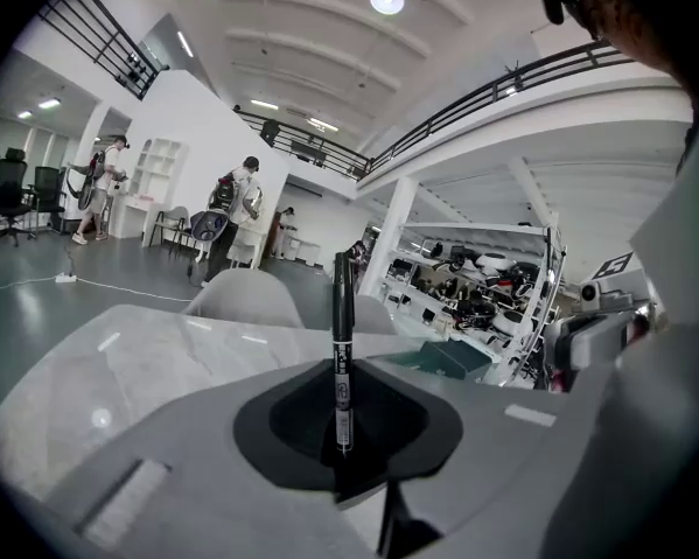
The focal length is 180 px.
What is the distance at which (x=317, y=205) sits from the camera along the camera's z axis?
5.438 m

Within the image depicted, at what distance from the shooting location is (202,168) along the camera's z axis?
228.9 centimetres

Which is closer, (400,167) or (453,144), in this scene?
(453,144)

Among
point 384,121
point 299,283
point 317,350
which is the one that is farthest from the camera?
point 384,121

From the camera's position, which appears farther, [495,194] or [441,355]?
[495,194]

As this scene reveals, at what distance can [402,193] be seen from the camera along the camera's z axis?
2.626 meters

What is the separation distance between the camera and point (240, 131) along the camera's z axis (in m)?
2.360

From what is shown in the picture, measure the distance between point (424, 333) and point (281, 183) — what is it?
136.32 inches

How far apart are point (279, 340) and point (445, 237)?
256.4 centimetres

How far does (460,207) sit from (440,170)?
1.784 metres

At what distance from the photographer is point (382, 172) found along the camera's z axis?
10.868 ft

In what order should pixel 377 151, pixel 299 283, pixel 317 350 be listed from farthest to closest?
pixel 377 151 → pixel 299 283 → pixel 317 350

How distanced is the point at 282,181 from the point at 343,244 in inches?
134.75

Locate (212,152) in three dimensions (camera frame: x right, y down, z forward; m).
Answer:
(-2.501, -2.345, 2.275)

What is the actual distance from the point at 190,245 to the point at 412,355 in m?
3.895

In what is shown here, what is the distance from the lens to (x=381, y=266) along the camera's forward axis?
112.02 inches

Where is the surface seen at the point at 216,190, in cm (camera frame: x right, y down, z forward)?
(-154.7, -103.3, 160.9)

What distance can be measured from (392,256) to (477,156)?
1777 mm

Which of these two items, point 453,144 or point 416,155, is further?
point 416,155

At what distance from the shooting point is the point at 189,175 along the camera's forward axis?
2222mm

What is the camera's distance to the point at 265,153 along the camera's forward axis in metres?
2.683

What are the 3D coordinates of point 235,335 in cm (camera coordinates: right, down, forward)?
(-24.7, 12.4, 33.3)

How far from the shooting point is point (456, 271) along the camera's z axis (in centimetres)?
144.4
